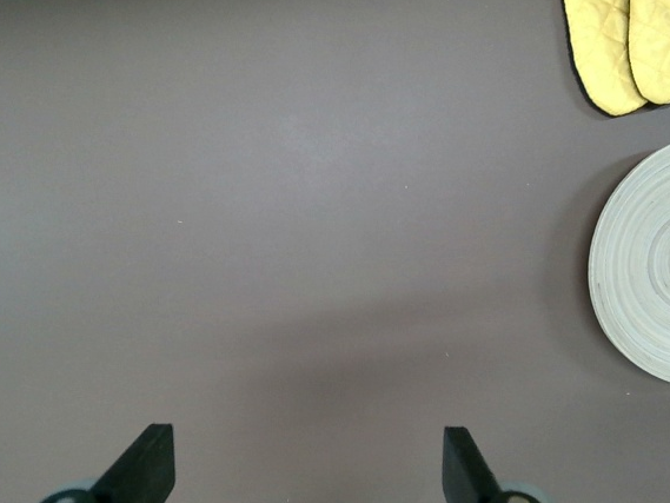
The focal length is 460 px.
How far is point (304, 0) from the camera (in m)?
0.53
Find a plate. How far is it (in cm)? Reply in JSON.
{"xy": [645, 251], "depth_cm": 53.8}
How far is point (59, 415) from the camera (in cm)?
59.1
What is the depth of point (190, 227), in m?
0.56
